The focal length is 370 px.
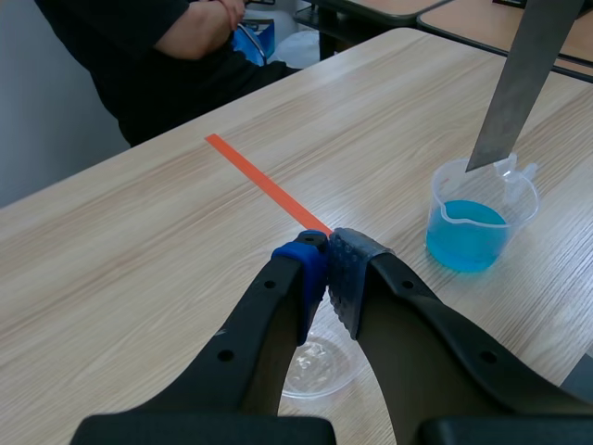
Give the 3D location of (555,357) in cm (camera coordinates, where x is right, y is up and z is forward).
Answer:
(22.4, -11.2, 31.5)

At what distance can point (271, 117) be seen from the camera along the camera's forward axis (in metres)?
0.600

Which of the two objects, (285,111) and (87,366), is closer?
(87,366)

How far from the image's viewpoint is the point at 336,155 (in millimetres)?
520

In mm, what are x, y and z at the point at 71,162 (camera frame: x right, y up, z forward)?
(-589, 173, 933)

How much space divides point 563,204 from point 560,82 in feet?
1.000

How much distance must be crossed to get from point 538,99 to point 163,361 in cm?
65.1

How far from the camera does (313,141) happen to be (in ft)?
1.792

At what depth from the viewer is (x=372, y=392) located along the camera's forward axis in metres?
0.306

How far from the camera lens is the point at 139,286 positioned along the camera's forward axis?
0.396m

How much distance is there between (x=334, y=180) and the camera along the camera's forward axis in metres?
0.485

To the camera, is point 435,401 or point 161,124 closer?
point 435,401

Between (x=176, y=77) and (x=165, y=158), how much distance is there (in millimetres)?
355

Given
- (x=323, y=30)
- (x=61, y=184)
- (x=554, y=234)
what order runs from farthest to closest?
(x=323, y=30), (x=61, y=184), (x=554, y=234)

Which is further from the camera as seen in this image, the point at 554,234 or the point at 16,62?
the point at 16,62

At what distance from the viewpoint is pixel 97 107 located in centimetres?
98.9

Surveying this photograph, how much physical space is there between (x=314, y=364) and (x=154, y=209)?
29.1 cm

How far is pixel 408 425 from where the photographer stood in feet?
0.214

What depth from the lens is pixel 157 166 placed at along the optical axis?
21.04 inches

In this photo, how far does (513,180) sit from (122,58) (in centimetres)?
79.4

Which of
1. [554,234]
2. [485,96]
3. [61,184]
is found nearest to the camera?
[554,234]

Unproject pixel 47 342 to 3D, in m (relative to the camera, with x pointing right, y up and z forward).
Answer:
(-0.251, -0.113, 0.359)

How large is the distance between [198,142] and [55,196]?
215 millimetres
